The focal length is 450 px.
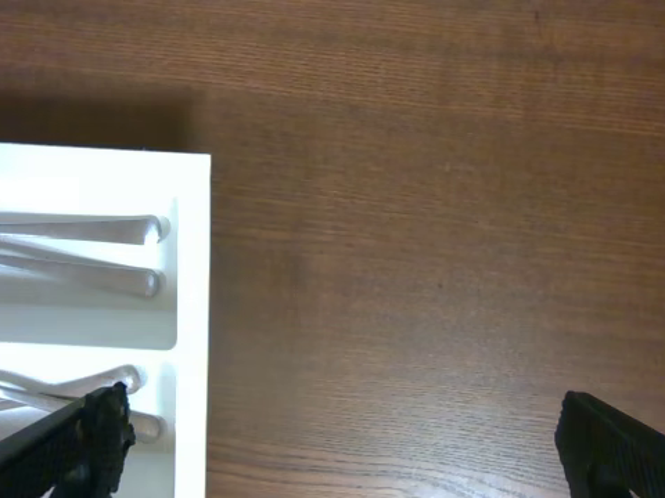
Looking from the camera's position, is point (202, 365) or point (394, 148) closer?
point (202, 365)

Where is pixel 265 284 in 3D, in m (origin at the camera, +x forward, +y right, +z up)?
(0.311, -0.046, -0.024)

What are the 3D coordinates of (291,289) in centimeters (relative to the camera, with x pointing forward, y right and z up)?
(31.1, -2.8, -2.8)

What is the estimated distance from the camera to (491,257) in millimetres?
306

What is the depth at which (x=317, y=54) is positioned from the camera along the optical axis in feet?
0.97

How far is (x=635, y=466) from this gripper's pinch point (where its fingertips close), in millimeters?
53

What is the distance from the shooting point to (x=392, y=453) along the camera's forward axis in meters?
0.32

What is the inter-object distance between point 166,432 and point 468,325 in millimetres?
223

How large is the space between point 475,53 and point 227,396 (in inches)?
11.41

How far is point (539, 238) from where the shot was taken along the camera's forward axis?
0.30m

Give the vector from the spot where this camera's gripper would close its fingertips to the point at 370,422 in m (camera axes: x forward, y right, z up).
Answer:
(0.223, 0.026, -0.089)

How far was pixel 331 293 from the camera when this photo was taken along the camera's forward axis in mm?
311

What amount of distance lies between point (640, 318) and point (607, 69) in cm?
17.2

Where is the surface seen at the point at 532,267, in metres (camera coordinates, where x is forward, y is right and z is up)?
(0.305, 0.138, -0.013)

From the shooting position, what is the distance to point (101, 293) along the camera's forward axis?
1.006 feet

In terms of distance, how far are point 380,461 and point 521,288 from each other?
0.520ft

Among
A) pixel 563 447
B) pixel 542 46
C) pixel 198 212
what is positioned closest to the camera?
pixel 563 447

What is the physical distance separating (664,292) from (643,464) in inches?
11.77

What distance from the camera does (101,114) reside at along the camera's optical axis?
304 mm

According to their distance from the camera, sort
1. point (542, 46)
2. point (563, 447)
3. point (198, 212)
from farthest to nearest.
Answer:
point (542, 46), point (198, 212), point (563, 447)

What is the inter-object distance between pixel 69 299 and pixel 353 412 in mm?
209

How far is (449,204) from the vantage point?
30.3 centimetres

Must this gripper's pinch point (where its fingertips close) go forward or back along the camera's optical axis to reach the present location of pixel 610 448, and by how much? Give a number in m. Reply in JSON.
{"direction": "back", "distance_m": 0.020}

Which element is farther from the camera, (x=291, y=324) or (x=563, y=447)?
(x=291, y=324)

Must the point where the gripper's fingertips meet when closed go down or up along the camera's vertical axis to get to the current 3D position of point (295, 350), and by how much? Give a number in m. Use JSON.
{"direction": "down", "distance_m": 0.037}

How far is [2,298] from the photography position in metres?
0.30
